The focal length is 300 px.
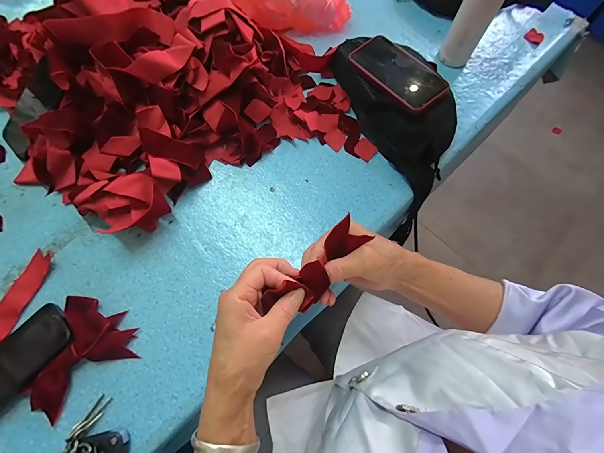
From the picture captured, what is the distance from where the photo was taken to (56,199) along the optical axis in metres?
0.48

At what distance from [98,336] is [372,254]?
1.192 ft

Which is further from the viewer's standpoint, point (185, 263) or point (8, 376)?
point (8, 376)

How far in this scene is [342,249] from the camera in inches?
13.13

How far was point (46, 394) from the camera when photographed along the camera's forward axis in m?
0.38

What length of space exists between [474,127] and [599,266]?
1.10 m

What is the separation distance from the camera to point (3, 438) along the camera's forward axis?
371 mm

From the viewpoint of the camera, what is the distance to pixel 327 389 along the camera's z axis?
50.0 centimetres

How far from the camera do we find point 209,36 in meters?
0.48

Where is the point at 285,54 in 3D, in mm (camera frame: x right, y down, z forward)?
(-31, -318, 562)

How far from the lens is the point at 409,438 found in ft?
0.76

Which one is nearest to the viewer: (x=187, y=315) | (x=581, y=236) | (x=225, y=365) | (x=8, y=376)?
(x=225, y=365)

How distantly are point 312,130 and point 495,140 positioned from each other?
1.41 metres

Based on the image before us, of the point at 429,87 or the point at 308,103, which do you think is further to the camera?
the point at 308,103

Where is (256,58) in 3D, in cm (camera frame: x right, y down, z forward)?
(-7.4, -27.2, 49.2)

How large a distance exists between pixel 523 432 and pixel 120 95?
0.60 metres

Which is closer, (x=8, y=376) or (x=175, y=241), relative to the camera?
(x=175, y=241)

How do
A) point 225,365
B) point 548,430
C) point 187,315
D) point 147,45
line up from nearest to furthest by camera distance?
point 548,430 < point 225,365 < point 187,315 < point 147,45

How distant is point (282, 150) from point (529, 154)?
1543mm

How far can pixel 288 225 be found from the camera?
18.58 inches

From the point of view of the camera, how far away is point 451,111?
51.4 centimetres

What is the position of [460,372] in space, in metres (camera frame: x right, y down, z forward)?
(0.133, 0.123, 0.256)

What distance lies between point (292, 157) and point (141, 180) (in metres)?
0.24
